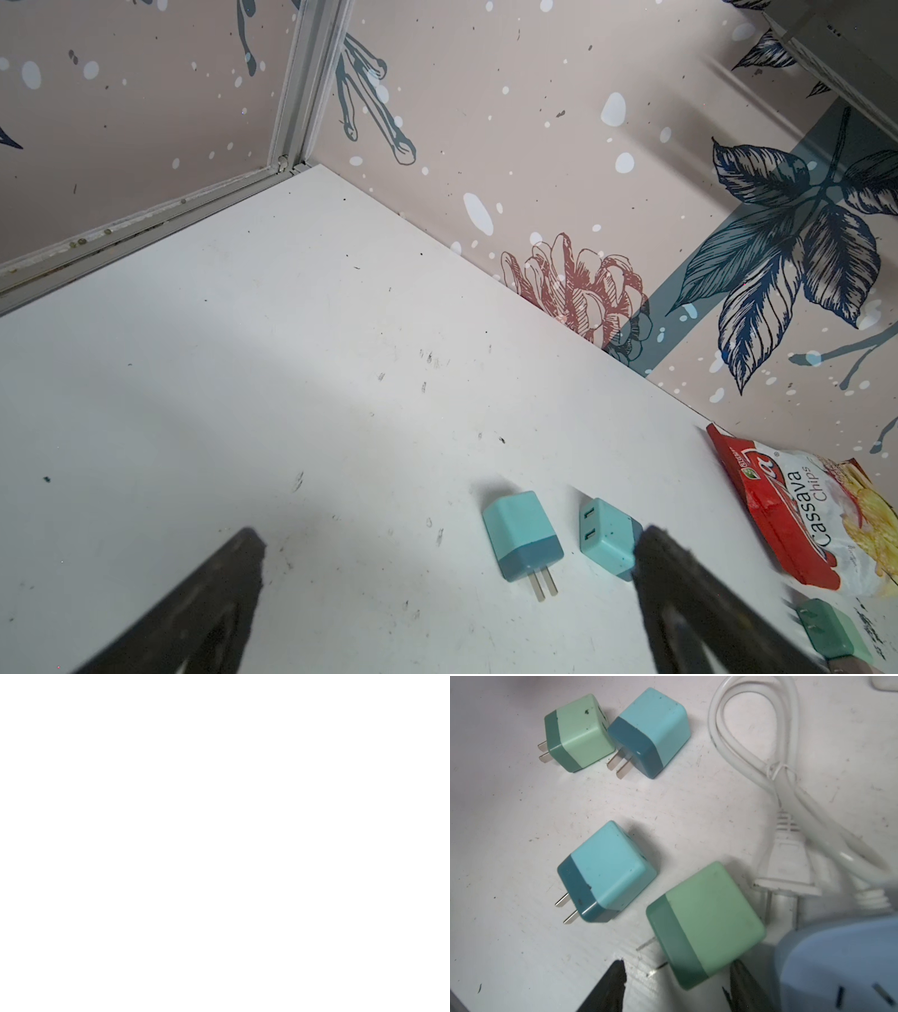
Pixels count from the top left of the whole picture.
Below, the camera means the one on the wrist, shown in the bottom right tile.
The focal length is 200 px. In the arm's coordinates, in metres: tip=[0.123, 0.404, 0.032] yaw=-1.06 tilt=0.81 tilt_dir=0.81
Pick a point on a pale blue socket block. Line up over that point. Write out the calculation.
Pale blue socket block: pixel (873, 974)
Spot straight below the gripper: (674, 969)
Gap right in the image ≈ 0.077 m
Gap up in the image ≈ 0.003 m
Image right, in the arm's axes = (cos(yaw), sin(yaw)) = (cos(-1.06), sin(-1.06)) = (0.489, -0.872)
Image up, in the arm's axes = (-sin(yaw), cos(yaw)) = (0.872, 0.489)
Move = gap right · image right + gap up · image up = 0.077 · (0.489, -0.872) + 0.003 · (0.872, 0.489) = (0.040, -0.066) m
Target = tip + move = (0.123, 0.404) + (0.040, -0.066) = (0.163, 0.338) m
Length of the move = √(0.040² + (-0.066)²) = 0.077 m
Already lined up (within 0.02 m)? 0.077 ≥ 0.02, so no
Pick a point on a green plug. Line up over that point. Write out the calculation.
Green plug: pixel (704, 923)
Spot straight below the gripper: (674, 969)
Gap right in the image ≈ 0.014 m
Gap up in the image ≈ 0.019 m
Image right, in the arm's axes = (cos(yaw), sin(yaw)) = (cos(-1.06), sin(-1.06)) = (0.489, -0.872)
Image up, in the arm's axes = (-sin(yaw), cos(yaw)) = (0.872, 0.489)
Move = gap right · image right + gap up · image up = 0.014 · (0.489, -0.872) + 0.019 · (0.872, 0.489) = (0.023, -0.003) m
Target = tip + move = (0.123, 0.404) + (0.023, -0.003) = (0.146, 0.401) m
Length of the move = √(0.023² + (-0.003)²) = 0.023 m
Already lined up (within 0.02 m)? 0.023 ≥ 0.02, so no
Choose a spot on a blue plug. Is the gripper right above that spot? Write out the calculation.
Blue plug: pixel (608, 869)
Spot straight below the gripper: (674, 969)
Gap right in the image ≈ -0.039 m
Gap up in the image ≈ 0.046 m
Image right, in the arm's axes = (cos(yaw), sin(yaw)) = (cos(-1.06), sin(-1.06)) = (0.489, -0.872)
Image up, in the arm's axes = (-sin(yaw), cos(yaw)) = (0.872, 0.489)
Move = gap right · image right + gap up · image up = -0.039 · (0.489, -0.872) + 0.046 · (0.872, 0.489) = (0.021, 0.057) m
Target = tip + move = (0.123, 0.404) + (0.021, 0.057) = (0.144, 0.461) m
Length of the move = √(0.021² + 0.057²) = 0.061 m
Lined up (within 0.02 m)? 0.061 ≥ 0.02, so no
